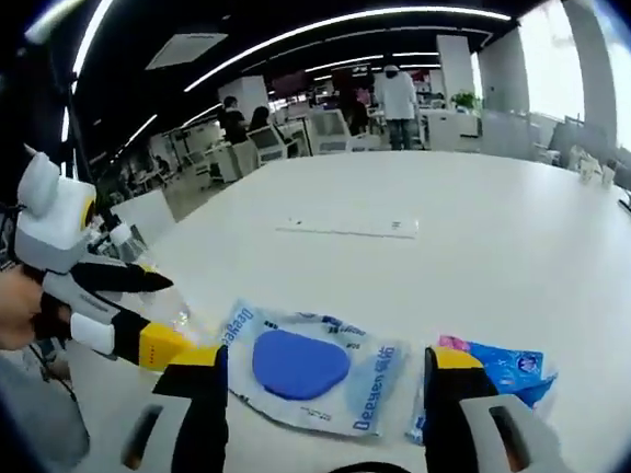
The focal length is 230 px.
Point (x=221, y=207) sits 0.713 meters from the camera.
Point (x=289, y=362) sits 0.213 meters from the camera.
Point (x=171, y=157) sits 4.620 meters from the camera.
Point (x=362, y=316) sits 0.256 meters from the camera.
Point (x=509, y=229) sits 0.310 meters from the camera.
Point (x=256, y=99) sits 4.720 meters from the camera.
